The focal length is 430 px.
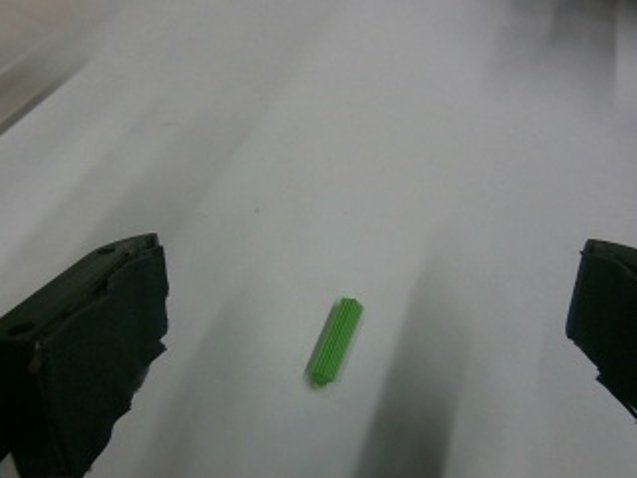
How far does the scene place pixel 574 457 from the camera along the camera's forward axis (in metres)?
0.121

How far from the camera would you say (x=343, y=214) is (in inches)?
5.82

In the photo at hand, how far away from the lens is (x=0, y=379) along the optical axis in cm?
5.6

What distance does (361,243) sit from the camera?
0.143 m

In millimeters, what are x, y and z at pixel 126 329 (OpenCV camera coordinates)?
(-33, 16, 76)

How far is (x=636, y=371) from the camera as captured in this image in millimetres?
73

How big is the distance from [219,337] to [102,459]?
0.038m

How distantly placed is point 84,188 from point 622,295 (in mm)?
141

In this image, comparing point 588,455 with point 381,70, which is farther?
point 381,70

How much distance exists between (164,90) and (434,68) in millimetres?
121

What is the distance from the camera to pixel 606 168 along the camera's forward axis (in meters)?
0.189

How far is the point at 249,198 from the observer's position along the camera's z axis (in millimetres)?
144

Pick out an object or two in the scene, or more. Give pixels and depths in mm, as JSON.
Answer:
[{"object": "small green ribbed plastic plug", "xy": [335, 339], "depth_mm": 122}]

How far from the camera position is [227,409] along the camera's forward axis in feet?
0.360

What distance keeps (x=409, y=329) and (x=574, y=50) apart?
201mm

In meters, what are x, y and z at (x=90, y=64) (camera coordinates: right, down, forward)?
(-0.084, -0.064, 0.159)

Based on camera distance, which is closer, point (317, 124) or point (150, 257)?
point (150, 257)
